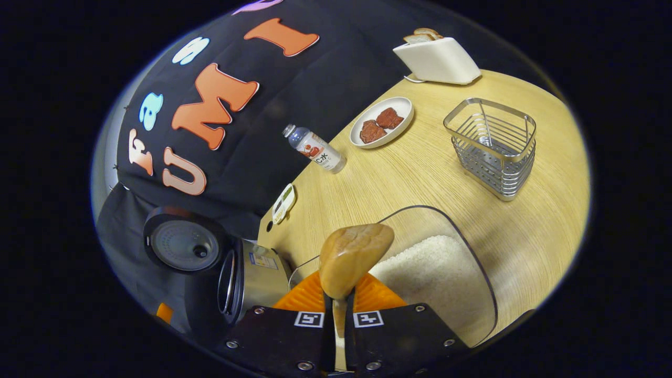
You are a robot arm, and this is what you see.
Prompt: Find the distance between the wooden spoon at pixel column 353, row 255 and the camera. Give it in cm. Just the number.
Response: 7.8

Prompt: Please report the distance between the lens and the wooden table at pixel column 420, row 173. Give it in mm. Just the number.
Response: 259

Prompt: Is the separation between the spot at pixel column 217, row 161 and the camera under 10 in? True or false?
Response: False

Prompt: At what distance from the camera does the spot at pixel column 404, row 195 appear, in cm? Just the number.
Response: 26.4

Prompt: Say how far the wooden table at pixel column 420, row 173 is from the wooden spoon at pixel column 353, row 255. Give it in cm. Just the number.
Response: 23.6

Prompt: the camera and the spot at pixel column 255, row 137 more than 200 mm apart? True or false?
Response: True

